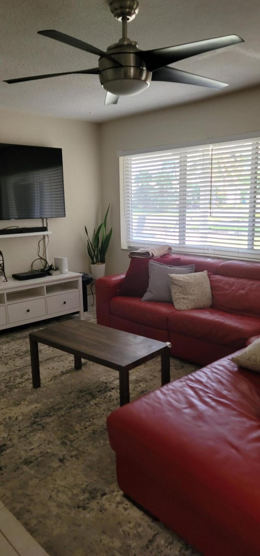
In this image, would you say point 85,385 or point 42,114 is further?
point 42,114

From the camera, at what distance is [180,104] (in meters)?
4.06

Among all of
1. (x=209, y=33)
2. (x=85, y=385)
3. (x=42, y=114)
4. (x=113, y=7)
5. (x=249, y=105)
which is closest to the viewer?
(x=113, y=7)

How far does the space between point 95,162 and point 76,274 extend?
1.67 metres

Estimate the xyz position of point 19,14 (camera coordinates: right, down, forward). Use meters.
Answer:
(-0.58, -1.40, 2.05)

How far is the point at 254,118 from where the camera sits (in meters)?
3.57

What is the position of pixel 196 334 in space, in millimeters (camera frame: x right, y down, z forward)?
(524, 446, 3062)

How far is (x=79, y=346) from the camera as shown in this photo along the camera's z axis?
2.54 metres

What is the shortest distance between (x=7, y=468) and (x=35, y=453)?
0.17 m

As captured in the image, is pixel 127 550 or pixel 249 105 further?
pixel 249 105

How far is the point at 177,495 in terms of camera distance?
1.47 m

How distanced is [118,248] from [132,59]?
11.4 ft

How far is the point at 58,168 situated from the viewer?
459 cm

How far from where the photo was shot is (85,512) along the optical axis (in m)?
1.72

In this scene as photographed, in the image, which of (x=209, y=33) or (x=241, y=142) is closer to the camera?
(x=209, y=33)

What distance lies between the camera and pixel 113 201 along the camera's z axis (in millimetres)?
5195

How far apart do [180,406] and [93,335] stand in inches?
45.1

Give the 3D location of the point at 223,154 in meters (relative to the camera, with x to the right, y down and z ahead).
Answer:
(0.95, -1.26, 3.92)

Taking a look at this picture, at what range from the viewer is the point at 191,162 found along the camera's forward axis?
13.8 ft

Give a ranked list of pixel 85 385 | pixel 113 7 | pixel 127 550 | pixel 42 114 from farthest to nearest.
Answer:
pixel 42 114, pixel 85 385, pixel 113 7, pixel 127 550

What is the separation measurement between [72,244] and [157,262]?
5.29ft

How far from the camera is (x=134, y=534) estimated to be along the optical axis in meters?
1.60

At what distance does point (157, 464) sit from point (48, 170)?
3.74m
